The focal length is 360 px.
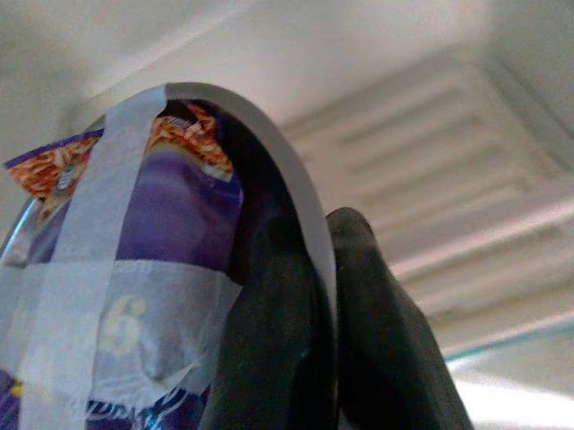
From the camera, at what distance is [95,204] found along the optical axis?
4.09 inches

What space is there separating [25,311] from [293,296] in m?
0.09

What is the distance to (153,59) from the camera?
27.0 centimetres

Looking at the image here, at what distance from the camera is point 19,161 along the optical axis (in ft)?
0.41

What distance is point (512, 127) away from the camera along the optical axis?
262mm

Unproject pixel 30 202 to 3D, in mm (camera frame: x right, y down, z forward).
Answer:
(-97, -4, 137)

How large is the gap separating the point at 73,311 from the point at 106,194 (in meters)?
0.03

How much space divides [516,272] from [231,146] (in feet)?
0.65

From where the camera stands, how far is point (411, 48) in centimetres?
29.9

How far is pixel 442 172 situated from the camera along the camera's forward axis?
0.27 meters

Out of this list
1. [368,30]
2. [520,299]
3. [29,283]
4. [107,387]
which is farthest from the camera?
[368,30]

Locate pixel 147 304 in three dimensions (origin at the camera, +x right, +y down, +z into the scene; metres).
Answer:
(-0.033, 0.022, 0.085)

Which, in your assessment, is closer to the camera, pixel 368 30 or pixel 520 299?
pixel 520 299

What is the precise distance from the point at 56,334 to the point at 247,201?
60 mm

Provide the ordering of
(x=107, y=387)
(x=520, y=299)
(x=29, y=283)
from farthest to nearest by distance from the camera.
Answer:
(x=520, y=299), (x=29, y=283), (x=107, y=387)

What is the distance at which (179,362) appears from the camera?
0.08 m

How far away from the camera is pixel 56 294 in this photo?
0.315 feet

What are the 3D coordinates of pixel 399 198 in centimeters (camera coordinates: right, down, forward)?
(8.5, -1.1, 27.2)

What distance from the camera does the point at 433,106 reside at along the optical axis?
294 mm

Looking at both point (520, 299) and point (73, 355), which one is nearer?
point (73, 355)

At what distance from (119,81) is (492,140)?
0.936ft
